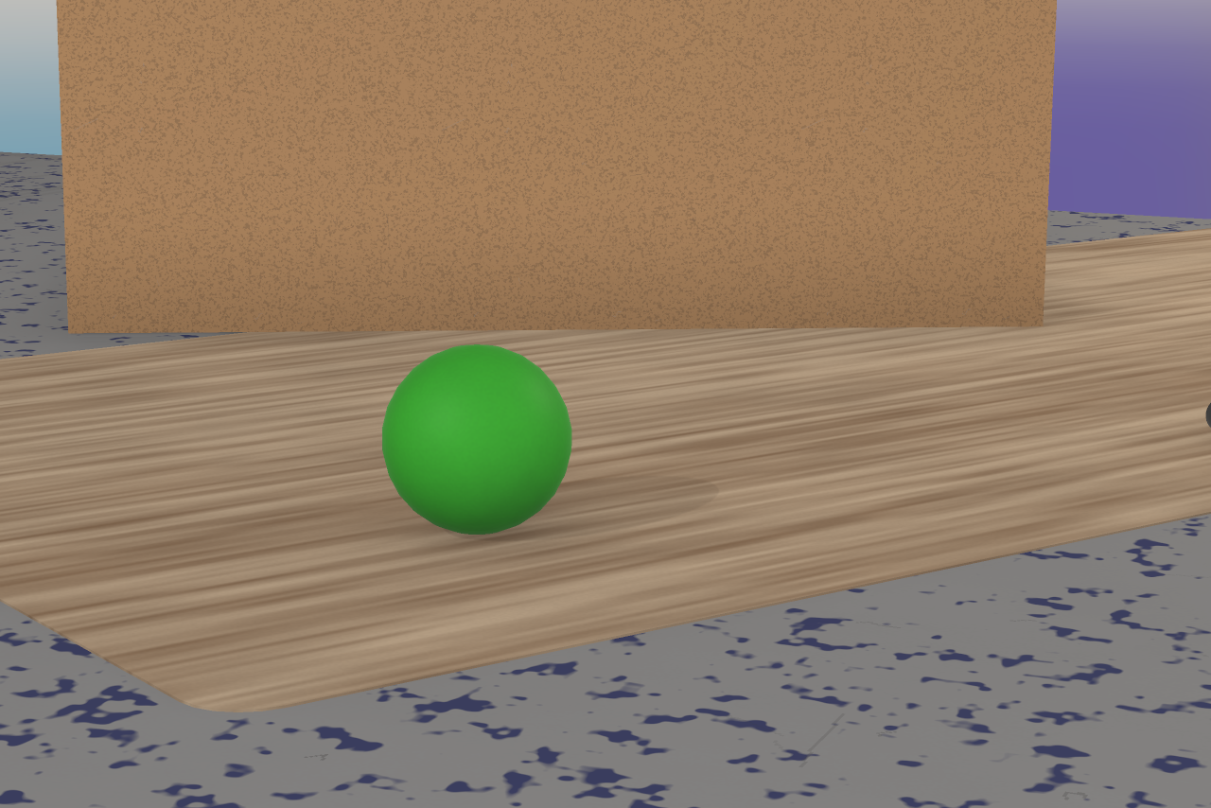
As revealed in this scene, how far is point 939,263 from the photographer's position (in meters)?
0.769

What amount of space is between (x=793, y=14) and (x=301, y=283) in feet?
0.556

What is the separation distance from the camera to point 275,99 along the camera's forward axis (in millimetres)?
742

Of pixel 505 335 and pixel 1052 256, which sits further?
pixel 1052 256

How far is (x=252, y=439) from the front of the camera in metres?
0.606

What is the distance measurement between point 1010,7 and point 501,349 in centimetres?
30.4

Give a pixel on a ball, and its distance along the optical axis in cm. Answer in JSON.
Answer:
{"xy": [477, 439], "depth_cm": 49.5}

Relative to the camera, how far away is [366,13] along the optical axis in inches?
29.09

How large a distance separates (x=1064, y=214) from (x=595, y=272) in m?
0.361

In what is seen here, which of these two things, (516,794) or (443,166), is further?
(443,166)

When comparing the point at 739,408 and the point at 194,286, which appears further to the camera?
the point at 194,286

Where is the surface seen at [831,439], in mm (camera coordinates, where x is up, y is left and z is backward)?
(-9, -56, -611)

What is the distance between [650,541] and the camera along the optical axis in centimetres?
51.2

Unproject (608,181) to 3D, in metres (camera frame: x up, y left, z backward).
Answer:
(0.068, -0.001, -0.755)

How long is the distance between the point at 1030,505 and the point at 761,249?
0.766 ft

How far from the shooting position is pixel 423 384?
50.3 cm

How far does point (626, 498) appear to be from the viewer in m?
0.549

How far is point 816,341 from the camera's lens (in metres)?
0.747
